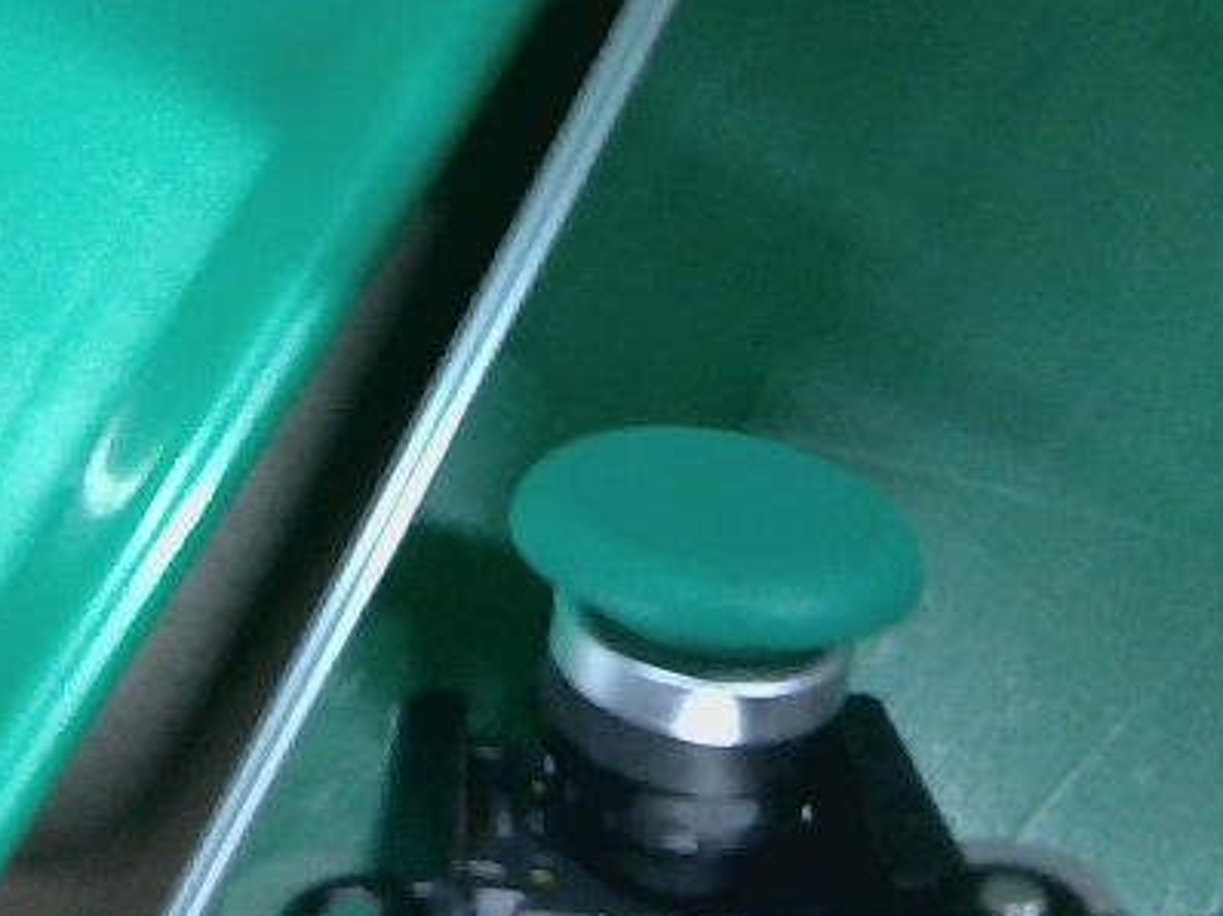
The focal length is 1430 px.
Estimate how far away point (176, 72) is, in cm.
21.6
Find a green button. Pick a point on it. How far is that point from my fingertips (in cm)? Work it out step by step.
Where the fingertips would meet: at (636, 782), depth ≈ 16.0 cm
Green button: at (726, 545), depth ≈ 13.5 cm
Ahead = object depth - fingertip depth = 13.5 - 16.0 = -2.5 cm
Right of the fingertips ≈ 0.7 cm
Down from the fingertips ≈ -3.1 cm
Total distance = √(ahead² + right² + down²) = √((-2.5)² + 0.7² + (-3.1)²) = 4.0 cm
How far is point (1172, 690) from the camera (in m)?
0.176
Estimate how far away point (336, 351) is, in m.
0.229
